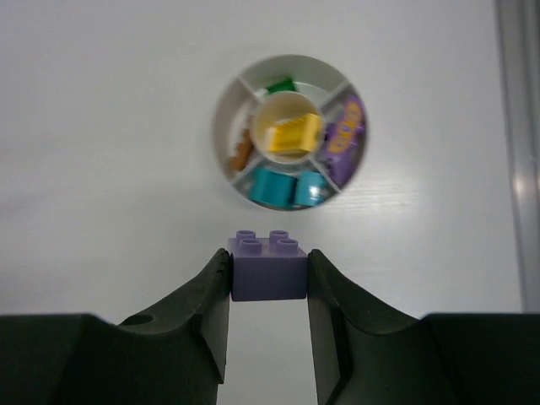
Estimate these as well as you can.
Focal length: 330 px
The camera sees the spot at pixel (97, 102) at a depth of 41.7 centimeters.
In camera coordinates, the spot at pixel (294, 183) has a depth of 32.2 centimeters.
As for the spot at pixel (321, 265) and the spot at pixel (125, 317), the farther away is the spot at pixel (125, 317).
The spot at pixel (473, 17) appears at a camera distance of 37.9 centimeters.
